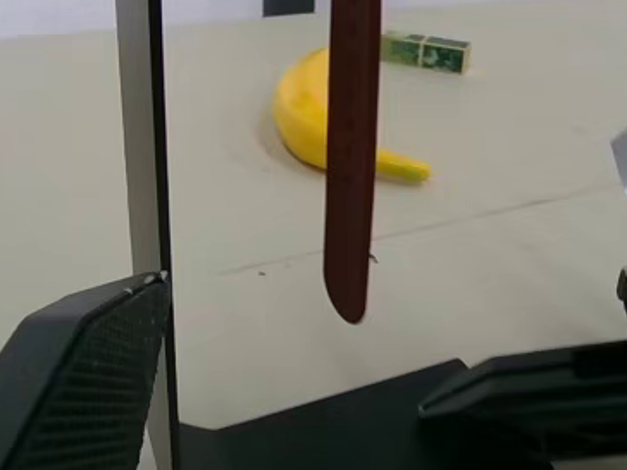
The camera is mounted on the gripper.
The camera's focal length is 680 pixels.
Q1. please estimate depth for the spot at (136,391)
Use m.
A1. Around 0.090 metres

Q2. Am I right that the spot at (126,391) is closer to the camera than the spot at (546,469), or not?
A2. Yep

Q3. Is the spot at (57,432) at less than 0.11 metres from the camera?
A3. Yep

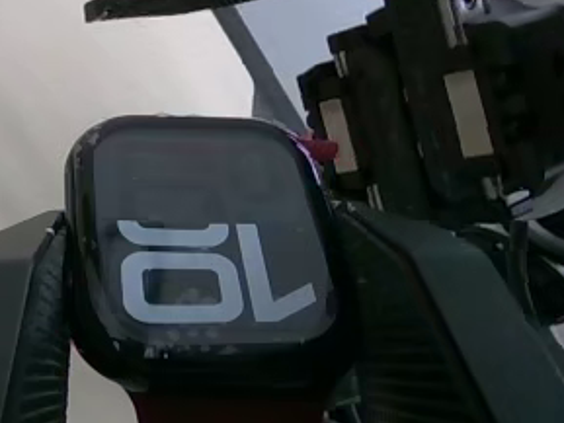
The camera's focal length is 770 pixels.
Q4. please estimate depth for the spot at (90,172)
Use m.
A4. Around 0.098 metres

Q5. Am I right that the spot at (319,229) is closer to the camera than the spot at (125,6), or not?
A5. Yep

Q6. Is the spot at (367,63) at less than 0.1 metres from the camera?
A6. Nope

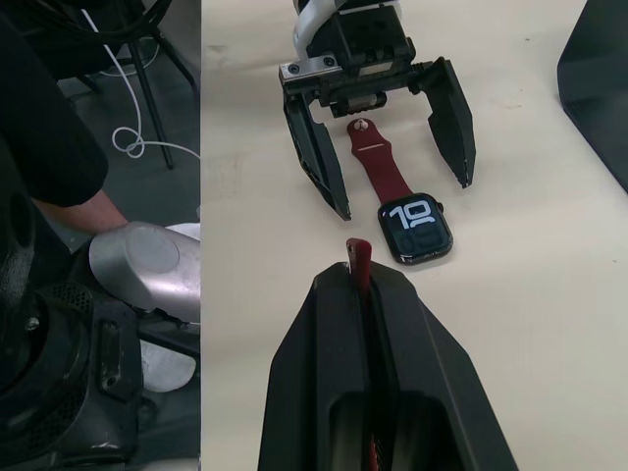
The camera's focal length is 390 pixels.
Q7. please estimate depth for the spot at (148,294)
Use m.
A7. Around 0.366 metres

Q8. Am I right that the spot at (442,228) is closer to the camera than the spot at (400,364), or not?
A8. Nope

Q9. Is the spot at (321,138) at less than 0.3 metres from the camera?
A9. Yep

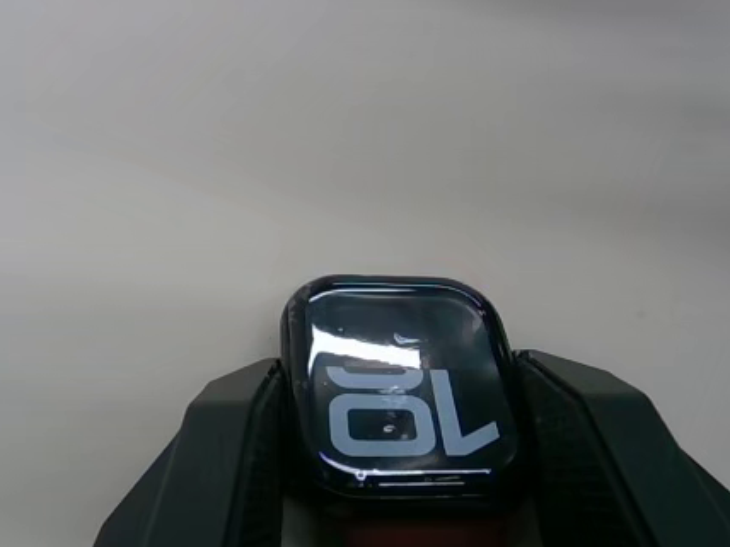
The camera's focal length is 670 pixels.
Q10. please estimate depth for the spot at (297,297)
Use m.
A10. Around 0.104 metres

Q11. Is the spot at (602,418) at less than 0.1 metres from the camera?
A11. Yep

